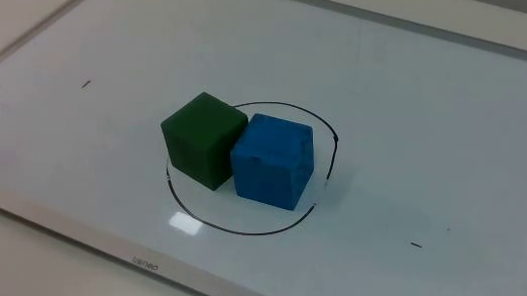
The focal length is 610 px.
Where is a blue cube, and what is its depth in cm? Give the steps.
Location: (273, 155)
Edges: (260, 201), (284, 120)
Apparent span = sqrt((284 - 260)^2 + (201 - 120)^2) = 84 px
Physical span ≈ 6.6 cm
Distance from the camera = focal length * physical span / apparent span = 610 * 6.6 / 84 = 47.9 cm
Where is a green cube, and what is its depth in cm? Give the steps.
Location: (203, 131)
Edges: (184, 171), (222, 102)
Apparent span = sqrt((222 - 184)^2 + (171 - 102)^2) = 79 px
Physical span ≈ 6.4 cm
Distance from the camera = focal length * physical span / apparent span = 610 * 6.4 / 79 = 49.4 cm
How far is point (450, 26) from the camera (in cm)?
67.0
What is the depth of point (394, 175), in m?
0.52
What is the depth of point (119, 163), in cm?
52.7
